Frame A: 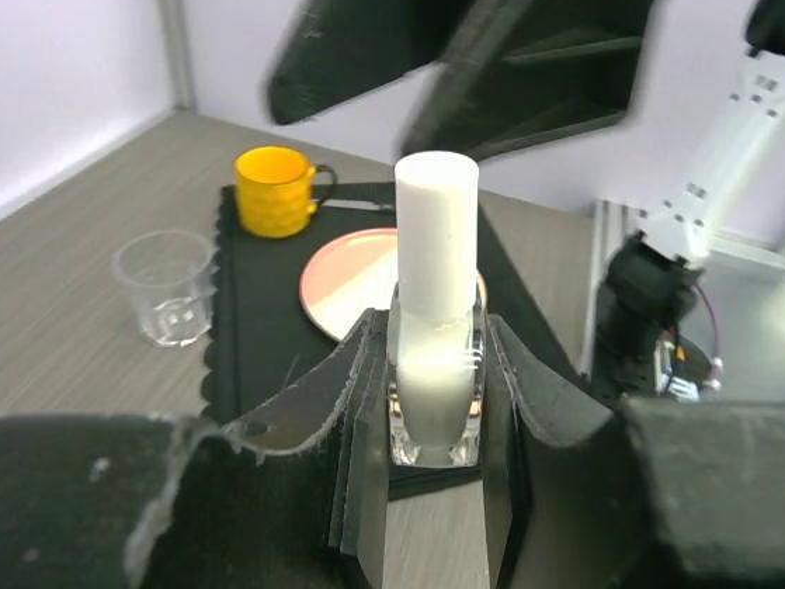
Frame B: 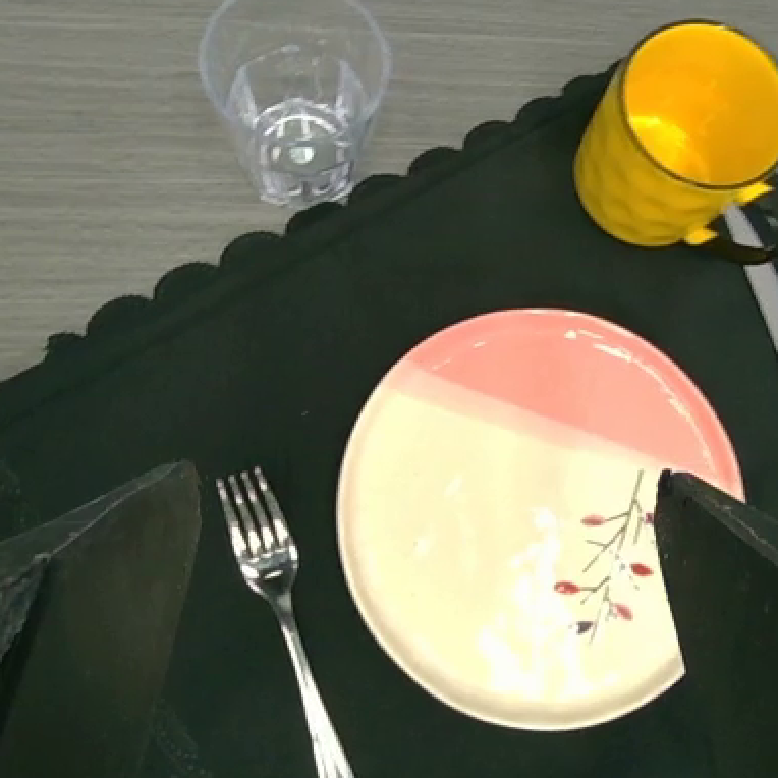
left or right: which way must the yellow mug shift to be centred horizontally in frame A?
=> right
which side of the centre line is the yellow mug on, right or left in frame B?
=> right
